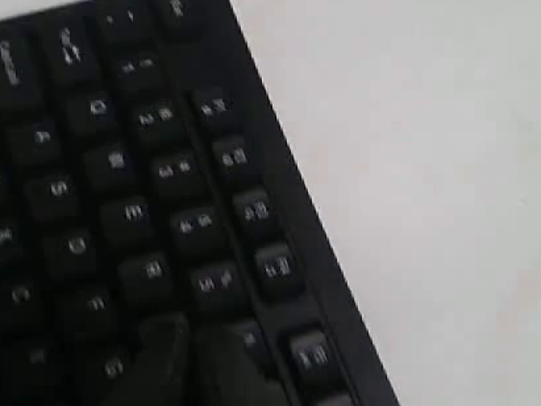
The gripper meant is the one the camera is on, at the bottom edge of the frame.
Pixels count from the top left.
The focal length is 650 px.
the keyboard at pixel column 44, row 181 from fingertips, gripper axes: left 4.1 centimeters, up 1.7 centimeters, forward 8.6 centimeters
